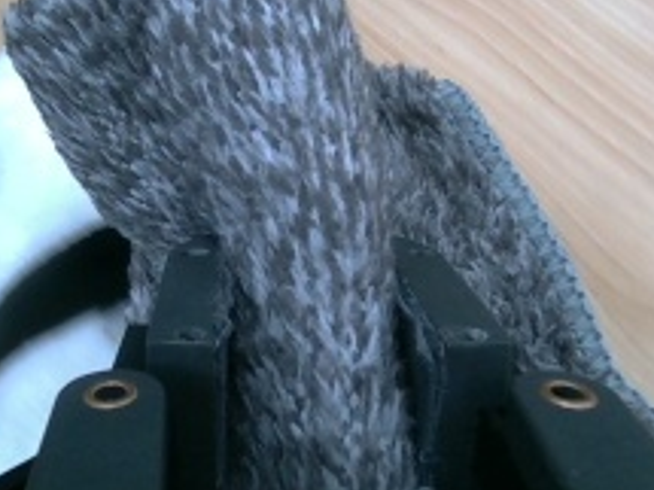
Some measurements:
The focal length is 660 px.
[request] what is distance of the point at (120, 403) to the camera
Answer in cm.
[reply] 6.5 cm
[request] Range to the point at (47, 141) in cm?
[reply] 19.5 cm
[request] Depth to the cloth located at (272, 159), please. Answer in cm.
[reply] 9.0 cm
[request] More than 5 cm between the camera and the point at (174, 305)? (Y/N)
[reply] Y
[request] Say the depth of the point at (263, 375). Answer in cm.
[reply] 8.4 cm
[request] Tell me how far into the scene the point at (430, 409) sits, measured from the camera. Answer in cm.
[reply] 8.0 cm
